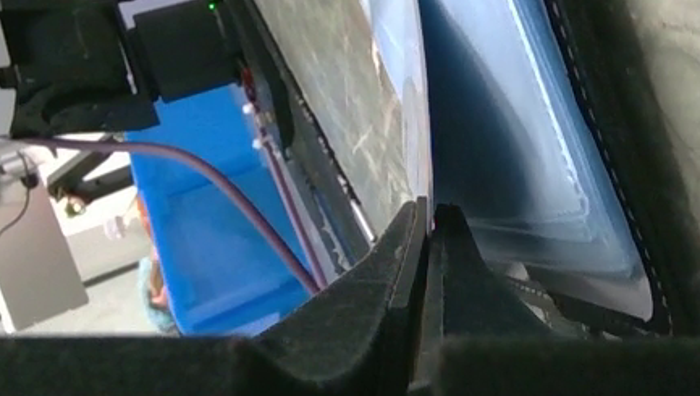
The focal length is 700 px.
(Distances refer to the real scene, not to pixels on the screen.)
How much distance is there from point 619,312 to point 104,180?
1.503 m

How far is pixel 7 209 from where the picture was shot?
1.068 metres

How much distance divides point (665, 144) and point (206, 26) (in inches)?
16.30

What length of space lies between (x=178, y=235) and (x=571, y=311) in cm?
54.6

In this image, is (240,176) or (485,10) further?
(240,176)

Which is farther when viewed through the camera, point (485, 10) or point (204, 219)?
point (204, 219)

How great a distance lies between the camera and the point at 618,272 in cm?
10.5

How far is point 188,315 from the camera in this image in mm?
589

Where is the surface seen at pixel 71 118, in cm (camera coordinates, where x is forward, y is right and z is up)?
(44.9, -16.5, 4.9)

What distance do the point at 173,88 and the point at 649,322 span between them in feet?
1.356

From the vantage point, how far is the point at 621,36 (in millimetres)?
94

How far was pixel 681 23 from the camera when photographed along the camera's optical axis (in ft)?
0.265

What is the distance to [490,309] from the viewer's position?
0.286 ft

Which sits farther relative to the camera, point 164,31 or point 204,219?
point 204,219

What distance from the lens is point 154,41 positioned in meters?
0.462

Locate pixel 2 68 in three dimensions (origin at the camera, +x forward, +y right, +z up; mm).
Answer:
(416, -190, 73)

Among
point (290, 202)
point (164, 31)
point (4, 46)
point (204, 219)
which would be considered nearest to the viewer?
point (4, 46)

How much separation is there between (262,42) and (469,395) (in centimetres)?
42.3

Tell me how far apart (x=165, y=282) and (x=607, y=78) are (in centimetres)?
54.9

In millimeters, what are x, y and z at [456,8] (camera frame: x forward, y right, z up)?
(121, 19, 34)

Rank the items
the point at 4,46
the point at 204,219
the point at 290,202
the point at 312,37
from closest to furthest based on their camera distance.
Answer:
the point at 312,37 < the point at 4,46 < the point at 290,202 < the point at 204,219

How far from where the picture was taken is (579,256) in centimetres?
11.3

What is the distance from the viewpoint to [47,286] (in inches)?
43.40
